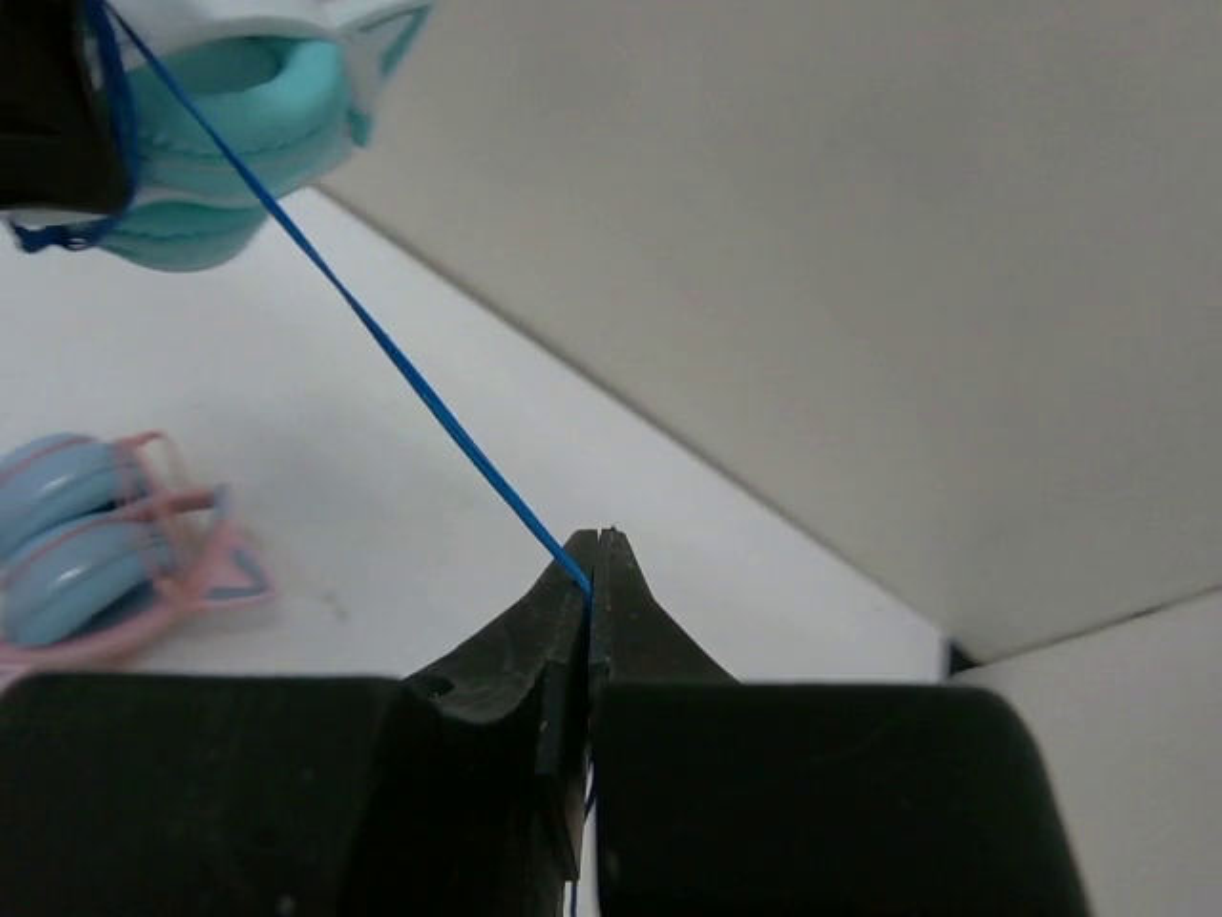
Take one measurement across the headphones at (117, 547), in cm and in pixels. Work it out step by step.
True span ≈ 12.2 cm
Edges: (96, 440), (138, 647)
Apparent span = √((138 - 96)² + (647 - 440)²) = 211 px
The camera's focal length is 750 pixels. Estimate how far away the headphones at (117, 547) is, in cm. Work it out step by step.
Distance from the camera = focal length × true span / apparent span = 750 × 12.2 / 211 = 43.4 cm
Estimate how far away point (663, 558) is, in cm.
68.2
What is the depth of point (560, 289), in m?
0.666
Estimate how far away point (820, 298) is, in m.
0.580
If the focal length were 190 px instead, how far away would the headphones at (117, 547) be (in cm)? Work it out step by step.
Distance from the camera = focal length × true span / apparent span = 190 × 12.2 / 211 = 11.0 cm
